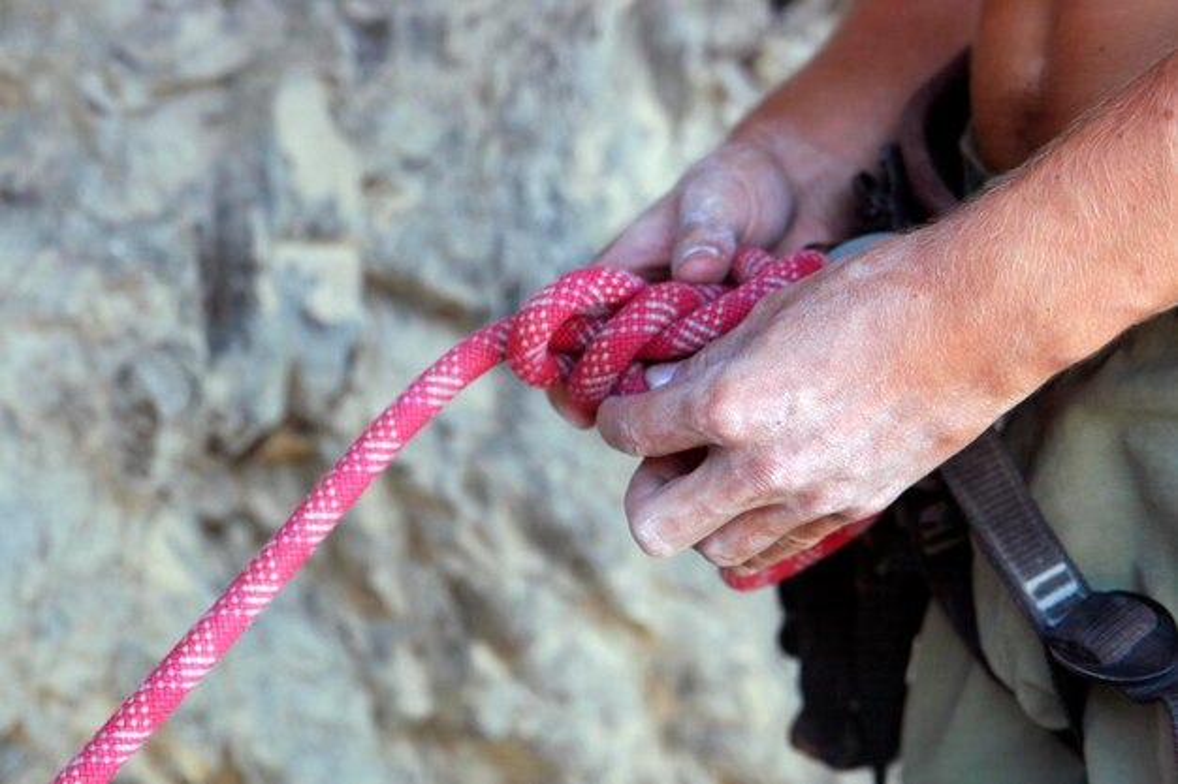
depth to the rope knot (inches) = 26
